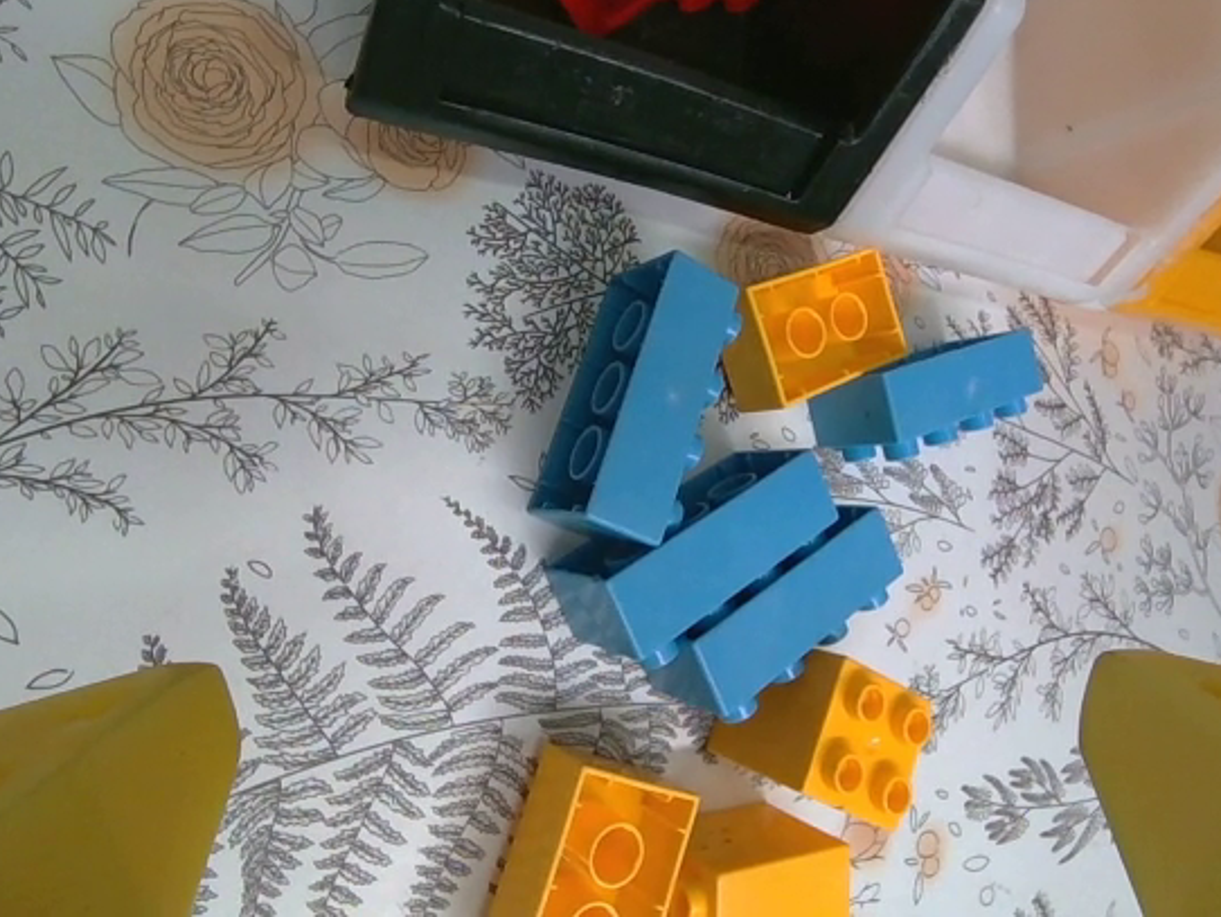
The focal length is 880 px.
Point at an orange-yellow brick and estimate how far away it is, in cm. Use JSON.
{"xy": [600, 839], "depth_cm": 18.5}
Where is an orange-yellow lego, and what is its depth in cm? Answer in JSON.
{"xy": [841, 735], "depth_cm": 19.8}
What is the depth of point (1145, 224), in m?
0.264
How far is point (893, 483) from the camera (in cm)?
26.7
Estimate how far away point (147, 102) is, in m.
0.175
